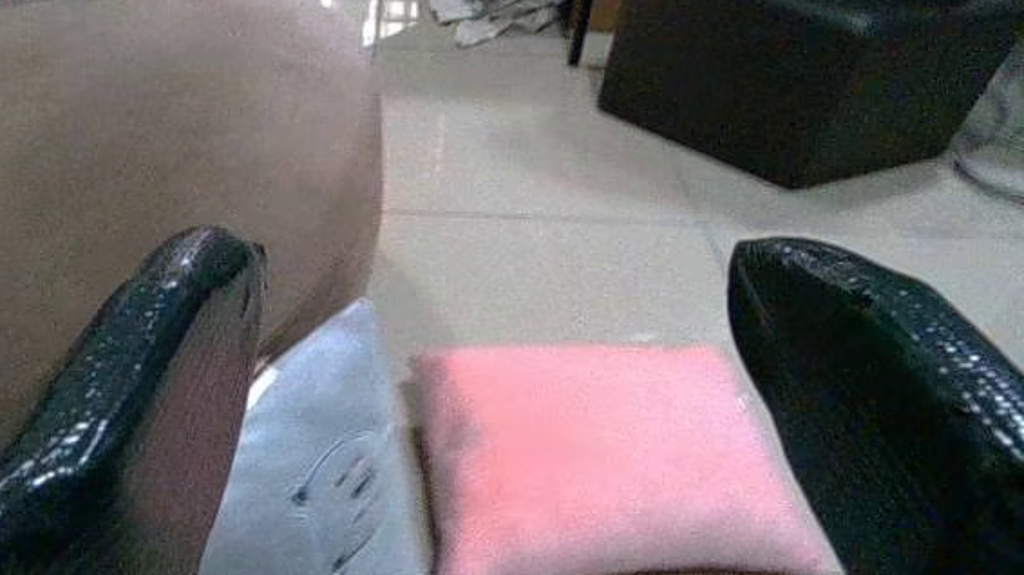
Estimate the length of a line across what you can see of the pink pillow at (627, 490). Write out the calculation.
True size ≈ 20.6 cm
Opposite edges: (613, 348), (635, 571)
Apparent size = √((635 - 613)² + (571 - 348)²) = 224 px
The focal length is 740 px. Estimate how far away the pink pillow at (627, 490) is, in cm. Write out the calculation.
Depth = focal length × true size / apparent size = 740 × 20.6 / 224 = 68.1 cm
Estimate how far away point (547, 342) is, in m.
0.890
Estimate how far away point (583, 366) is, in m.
0.736
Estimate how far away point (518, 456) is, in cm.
66.2
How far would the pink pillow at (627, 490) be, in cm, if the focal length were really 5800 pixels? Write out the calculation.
Depth = focal length × true size / apparent size = 5800 × 20.6 / 224 = 533.4 cm
